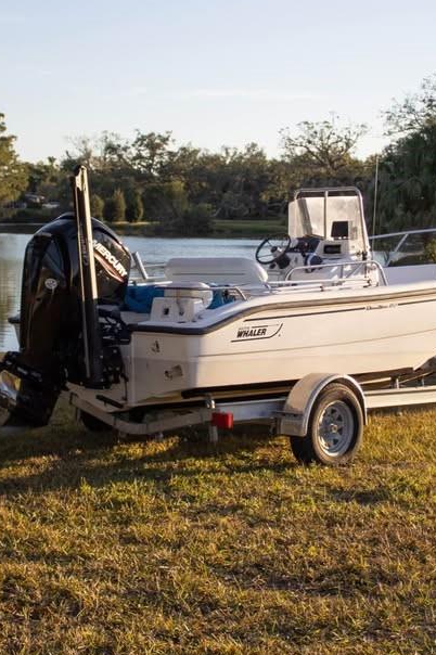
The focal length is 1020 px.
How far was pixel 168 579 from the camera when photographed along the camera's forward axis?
4.76 m

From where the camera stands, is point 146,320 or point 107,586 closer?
point 107,586

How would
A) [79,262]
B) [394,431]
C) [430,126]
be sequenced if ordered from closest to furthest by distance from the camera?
[79,262]
[394,431]
[430,126]

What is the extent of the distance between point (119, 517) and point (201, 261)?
285 cm

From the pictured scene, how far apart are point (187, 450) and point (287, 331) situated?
1.23 meters

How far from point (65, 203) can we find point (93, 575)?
71.6 m

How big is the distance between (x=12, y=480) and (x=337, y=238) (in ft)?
12.1

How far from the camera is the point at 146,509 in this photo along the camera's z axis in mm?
5963

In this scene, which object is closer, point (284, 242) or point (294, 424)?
point (294, 424)

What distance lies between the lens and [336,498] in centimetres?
615

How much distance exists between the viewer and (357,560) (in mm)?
4944

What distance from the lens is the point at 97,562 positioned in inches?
198

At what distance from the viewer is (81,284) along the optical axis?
6764 millimetres

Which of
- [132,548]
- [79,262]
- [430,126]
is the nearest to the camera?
[132,548]

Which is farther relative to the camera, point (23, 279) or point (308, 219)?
point (308, 219)

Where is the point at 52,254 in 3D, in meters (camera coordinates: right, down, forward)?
(-1.10, -0.49, 6.87)

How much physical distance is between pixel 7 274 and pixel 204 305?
2888cm

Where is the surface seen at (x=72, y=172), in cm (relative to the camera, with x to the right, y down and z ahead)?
(-97, -103, 681)

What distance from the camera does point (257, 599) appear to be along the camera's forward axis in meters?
4.50

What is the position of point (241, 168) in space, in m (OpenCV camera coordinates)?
(1.75, -11.99, 76.64)

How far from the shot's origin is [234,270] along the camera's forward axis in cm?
774

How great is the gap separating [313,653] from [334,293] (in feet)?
12.3

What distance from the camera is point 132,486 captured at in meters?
6.44
